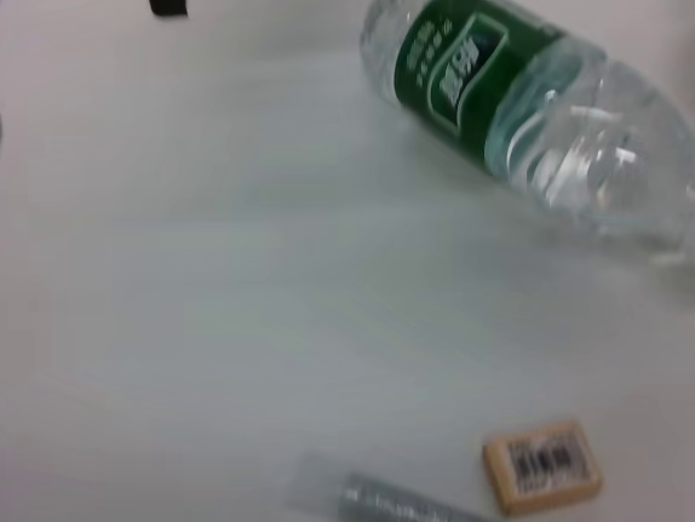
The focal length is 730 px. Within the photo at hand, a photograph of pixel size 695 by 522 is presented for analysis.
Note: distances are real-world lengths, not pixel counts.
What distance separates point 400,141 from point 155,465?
0.176m

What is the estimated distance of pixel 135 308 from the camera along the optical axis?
29.0cm

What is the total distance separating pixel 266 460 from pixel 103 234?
0.128 m

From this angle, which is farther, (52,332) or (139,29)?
(139,29)

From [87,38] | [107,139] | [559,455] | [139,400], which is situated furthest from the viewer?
[87,38]

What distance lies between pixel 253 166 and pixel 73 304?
0.098 meters

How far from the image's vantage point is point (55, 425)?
0.859 ft

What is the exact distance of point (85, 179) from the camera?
33.4 centimetres

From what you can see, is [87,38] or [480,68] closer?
[480,68]

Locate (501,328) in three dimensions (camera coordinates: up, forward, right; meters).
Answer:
(-0.025, 0.275, 0.058)

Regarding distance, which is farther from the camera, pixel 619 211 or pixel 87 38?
pixel 87 38

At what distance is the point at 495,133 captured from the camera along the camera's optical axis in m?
0.285

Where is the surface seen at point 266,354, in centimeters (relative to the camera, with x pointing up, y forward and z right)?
(-3.5, 27.4, -3.0)

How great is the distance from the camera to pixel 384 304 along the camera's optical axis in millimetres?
284

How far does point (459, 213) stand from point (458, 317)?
0.170ft

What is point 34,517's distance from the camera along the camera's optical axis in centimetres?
24.2

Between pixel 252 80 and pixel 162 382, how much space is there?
168 millimetres

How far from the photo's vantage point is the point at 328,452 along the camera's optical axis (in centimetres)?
24.9

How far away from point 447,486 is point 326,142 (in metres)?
0.168

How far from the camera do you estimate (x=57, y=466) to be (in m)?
0.253

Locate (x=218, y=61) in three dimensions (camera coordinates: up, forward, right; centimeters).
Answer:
(10.2, 37.9, -6.6)

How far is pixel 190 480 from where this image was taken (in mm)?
247

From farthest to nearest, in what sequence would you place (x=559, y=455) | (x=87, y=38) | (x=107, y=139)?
(x=87, y=38)
(x=107, y=139)
(x=559, y=455)
